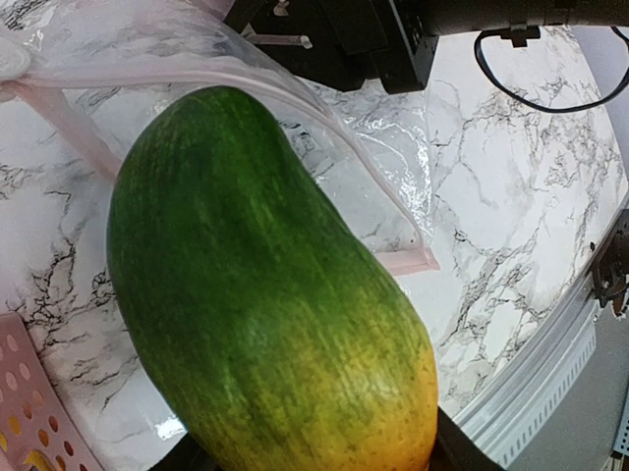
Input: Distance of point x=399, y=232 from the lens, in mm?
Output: It's roughly 208 millimetres from the lens.
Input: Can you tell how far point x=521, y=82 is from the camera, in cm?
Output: Point x=521, y=82 sits about 27.9 centimetres away.
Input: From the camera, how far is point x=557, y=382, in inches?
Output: Its depth is about 11.1 inches.
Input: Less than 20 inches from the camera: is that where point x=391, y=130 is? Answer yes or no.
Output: yes
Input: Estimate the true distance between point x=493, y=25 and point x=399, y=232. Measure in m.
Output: ~0.138 metres
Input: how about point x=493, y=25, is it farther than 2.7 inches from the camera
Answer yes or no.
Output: yes
